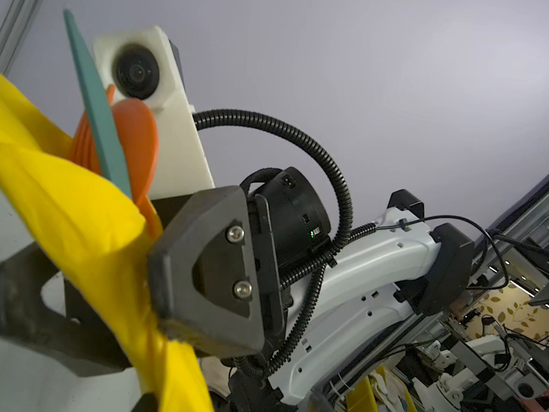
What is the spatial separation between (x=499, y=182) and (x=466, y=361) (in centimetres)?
35.6

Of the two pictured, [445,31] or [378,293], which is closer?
[378,293]

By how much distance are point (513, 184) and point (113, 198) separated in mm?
799

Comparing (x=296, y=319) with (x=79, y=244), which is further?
(x=296, y=319)

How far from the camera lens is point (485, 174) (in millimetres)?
705

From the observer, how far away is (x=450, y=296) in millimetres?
374

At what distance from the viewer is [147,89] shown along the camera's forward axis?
15.1 cm

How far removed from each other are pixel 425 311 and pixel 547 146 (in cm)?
50.6

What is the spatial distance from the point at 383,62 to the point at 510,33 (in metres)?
0.210

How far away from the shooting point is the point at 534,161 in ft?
2.287

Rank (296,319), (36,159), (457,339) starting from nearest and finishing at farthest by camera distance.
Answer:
(36,159)
(296,319)
(457,339)

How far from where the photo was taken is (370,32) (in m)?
0.656

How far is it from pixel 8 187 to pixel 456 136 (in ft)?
2.459

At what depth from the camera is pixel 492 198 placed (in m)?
0.715

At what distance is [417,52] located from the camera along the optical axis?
0.661 m

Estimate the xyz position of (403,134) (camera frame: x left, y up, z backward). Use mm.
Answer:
(-246, 127, -693)

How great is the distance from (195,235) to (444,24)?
2.329 ft

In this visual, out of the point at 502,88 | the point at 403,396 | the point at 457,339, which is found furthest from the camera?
the point at 403,396

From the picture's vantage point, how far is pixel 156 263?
0.262 feet

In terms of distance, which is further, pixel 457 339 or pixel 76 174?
pixel 457 339

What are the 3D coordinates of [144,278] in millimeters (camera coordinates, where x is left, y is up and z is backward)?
(35, -18, -85)

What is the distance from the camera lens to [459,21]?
64.9 cm

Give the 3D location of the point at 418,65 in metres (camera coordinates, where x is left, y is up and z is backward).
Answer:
(-0.261, 0.240, -0.666)
